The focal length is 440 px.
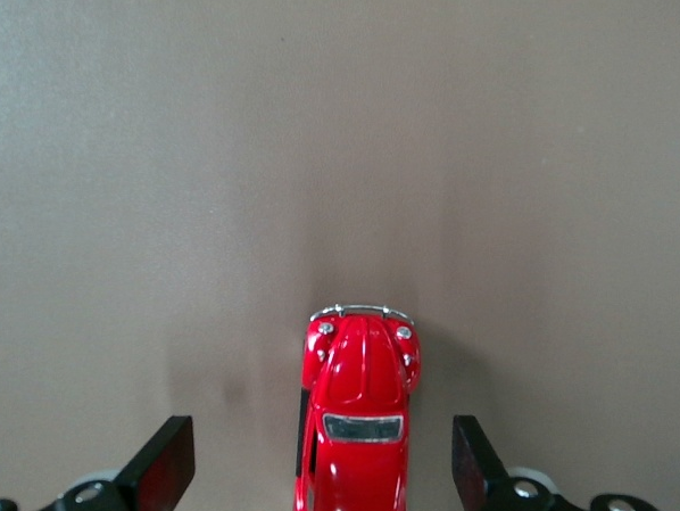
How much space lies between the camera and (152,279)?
183 millimetres

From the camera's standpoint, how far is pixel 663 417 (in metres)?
0.208

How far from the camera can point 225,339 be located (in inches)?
7.39

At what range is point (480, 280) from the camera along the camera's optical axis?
19.7 centimetres

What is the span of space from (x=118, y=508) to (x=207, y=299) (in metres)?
0.095

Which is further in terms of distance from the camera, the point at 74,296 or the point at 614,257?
the point at 614,257

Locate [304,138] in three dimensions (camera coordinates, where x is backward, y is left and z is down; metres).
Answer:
(-0.186, 0.015, -0.049)

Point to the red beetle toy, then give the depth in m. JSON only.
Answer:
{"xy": [357, 422], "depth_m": 0.167}

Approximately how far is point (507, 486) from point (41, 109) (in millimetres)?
208

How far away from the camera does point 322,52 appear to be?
185mm

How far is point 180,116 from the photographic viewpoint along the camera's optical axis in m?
0.181

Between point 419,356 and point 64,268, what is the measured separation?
15.0cm

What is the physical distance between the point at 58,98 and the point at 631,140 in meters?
0.248

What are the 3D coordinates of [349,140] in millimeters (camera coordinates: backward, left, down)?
(-188, -4, -49)

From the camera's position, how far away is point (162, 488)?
12.8cm

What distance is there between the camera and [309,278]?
190 mm

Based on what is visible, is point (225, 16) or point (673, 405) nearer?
point (225, 16)
